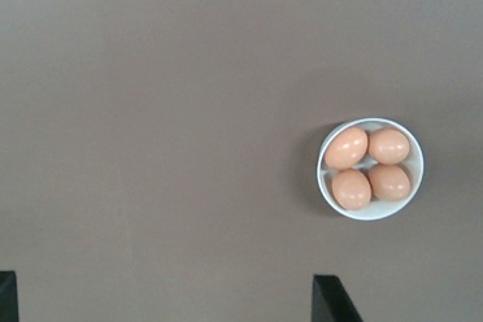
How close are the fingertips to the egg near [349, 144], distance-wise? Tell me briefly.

I estimate 16.8 in.

